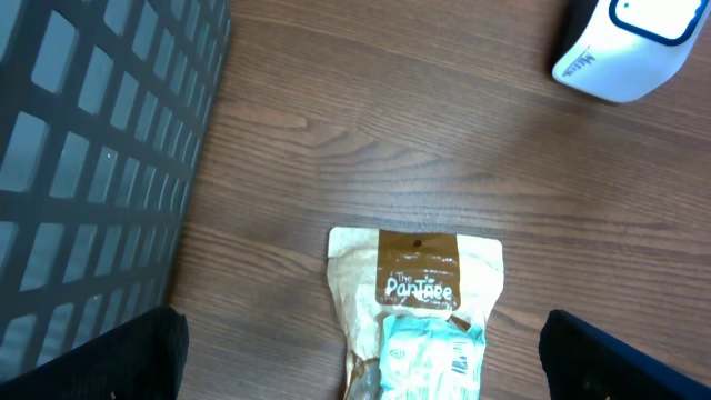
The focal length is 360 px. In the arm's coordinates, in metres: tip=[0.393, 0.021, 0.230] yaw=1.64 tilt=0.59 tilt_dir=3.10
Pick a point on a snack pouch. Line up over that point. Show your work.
Snack pouch: pixel (416, 282)
Going straight down, the gripper lands at: (336, 272)
Gap right in the image: about 0.066 m
Gap up in the image: about -0.007 m
Image right, in the arm's axes = (cos(yaw), sin(yaw)) = (cos(1.64), sin(1.64)) = (-0.069, 0.998)
Image up, in the arm's axes = (-sin(yaw), cos(yaw)) = (-0.998, -0.069)
Move = gap right * image right + gap up * image up = 0.066 * (-0.069, 0.998) + (-0.007) * (-0.998, -0.069) = (0.002, 0.066) m
Target = tip + move = (0.393, 0.021) + (0.002, 0.066) = (0.395, 0.087) m
Distance to move = sqrt(0.002^2 + 0.066^2) = 0.066 m
Lined up to begin with (within 0.02 m)? 0.066 >= 0.02, so no
